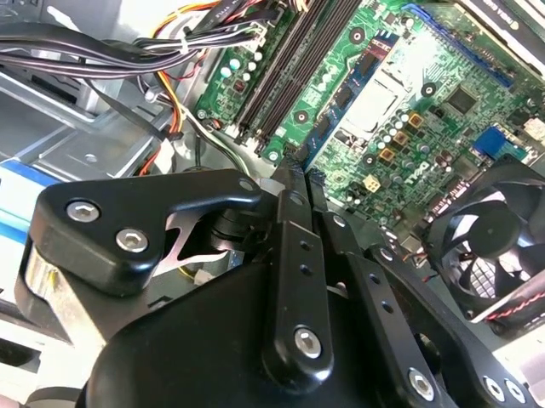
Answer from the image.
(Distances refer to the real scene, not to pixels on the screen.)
Going straight from the spot at (143, 273) to the spot at (283, 218) covers 4.9 cm.
For the spot at (203, 30) versus the spot at (143, 273), the deeper object is the spot at (203, 30).
In this photo, of the spot at (283, 218) and the spot at (117, 141), the one closer to the camera is the spot at (283, 218).
As far as I can tell, the spot at (370, 110) is 27.7 cm from the camera.
